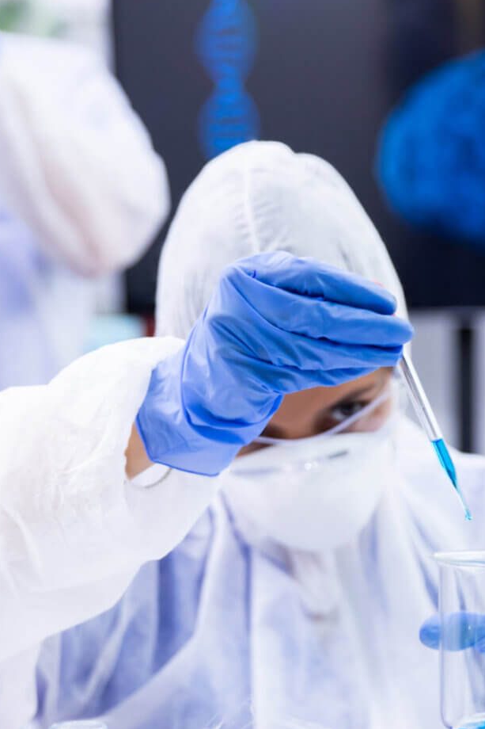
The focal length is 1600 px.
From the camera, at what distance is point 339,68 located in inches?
125

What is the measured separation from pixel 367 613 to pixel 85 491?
513mm

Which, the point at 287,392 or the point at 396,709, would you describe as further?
the point at 396,709

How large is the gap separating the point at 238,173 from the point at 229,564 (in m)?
0.37

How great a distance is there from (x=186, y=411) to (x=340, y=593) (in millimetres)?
519

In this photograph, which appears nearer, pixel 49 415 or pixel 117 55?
pixel 49 415

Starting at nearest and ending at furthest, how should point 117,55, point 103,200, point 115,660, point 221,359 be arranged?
point 221,359 → point 115,660 → point 103,200 → point 117,55

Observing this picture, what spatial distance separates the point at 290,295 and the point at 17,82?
1.45m

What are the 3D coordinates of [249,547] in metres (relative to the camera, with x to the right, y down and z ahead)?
(0.01, 0.17, 1.51)

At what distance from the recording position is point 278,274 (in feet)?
3.21

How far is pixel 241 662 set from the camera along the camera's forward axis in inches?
57.6

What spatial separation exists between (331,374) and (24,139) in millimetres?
1403

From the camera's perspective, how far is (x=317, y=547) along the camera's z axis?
4.85 ft

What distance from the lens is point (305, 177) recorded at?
1.39 metres

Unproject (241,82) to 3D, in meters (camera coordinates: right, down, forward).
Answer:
(0.00, -0.55, 3.18)

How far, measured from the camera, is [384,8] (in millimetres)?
3230

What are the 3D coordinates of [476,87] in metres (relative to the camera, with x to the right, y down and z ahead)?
(0.47, -0.55, 3.24)

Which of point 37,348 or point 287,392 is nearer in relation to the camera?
point 287,392

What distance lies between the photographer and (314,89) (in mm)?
3181

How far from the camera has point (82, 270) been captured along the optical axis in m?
2.49

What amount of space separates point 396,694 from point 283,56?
1.92 metres

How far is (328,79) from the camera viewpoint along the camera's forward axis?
3.18 metres

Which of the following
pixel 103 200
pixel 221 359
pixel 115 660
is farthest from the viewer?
pixel 103 200
